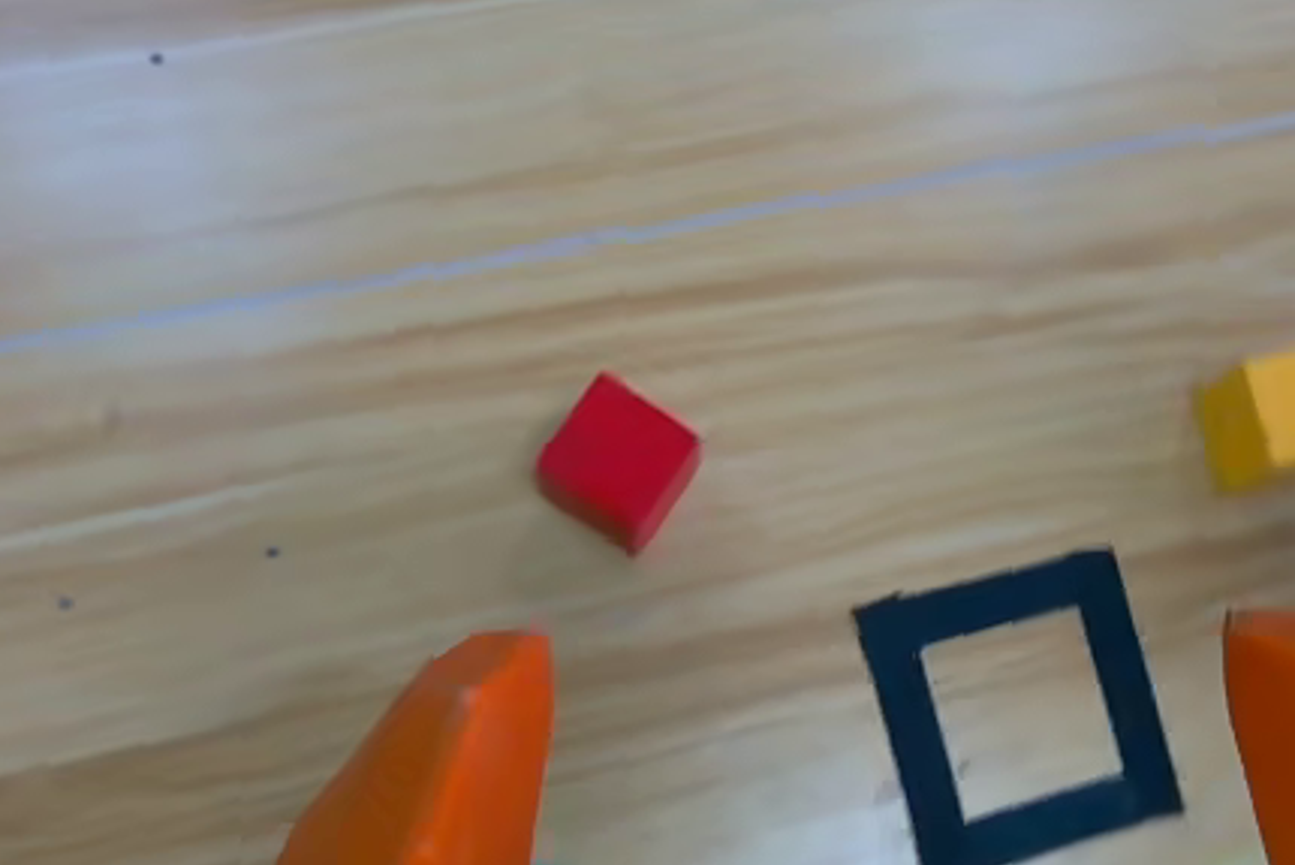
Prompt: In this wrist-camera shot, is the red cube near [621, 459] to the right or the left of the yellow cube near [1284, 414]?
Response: Left

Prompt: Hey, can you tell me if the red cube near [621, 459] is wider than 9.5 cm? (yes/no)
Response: No

